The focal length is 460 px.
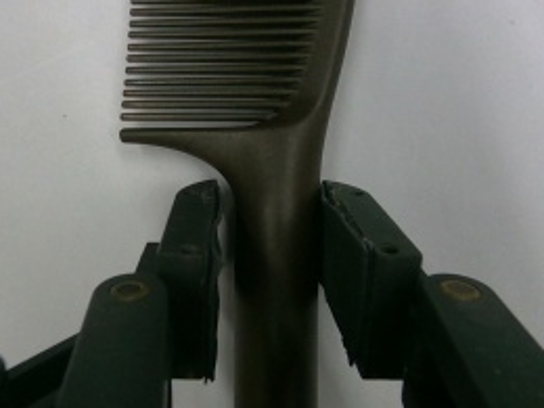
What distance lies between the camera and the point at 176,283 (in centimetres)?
6.8

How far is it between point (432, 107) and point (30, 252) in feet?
0.344

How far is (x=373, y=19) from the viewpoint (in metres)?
0.110

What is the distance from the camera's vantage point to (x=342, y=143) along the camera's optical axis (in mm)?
112

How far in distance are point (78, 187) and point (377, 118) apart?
7.5 centimetres

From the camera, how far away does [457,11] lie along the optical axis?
0.111 m

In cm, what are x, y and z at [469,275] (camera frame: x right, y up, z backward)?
(4.8, -1.7, -11.7)

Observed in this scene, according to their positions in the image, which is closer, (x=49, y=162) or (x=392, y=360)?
(x=392, y=360)

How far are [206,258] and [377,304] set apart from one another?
2.7cm

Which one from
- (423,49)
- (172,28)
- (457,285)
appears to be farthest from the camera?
(423,49)

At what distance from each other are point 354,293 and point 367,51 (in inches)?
2.47

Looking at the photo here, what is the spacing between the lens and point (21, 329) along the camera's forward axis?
0.110 meters

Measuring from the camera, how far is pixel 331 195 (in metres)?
0.090

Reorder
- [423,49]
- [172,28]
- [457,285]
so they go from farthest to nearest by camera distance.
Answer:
[423,49], [172,28], [457,285]

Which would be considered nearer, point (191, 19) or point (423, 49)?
point (191, 19)

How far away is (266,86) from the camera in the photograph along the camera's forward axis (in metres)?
0.089

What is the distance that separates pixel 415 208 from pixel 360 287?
0.048 meters

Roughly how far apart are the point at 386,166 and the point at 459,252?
0.028 metres

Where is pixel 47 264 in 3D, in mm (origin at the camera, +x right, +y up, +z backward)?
(-56, -15, -109)

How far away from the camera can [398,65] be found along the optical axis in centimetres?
11.1

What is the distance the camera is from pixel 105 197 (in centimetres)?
10.9

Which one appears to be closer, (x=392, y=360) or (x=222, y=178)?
(x=392, y=360)

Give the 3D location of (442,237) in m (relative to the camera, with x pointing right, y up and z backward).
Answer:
(0.041, -0.008, -0.115)
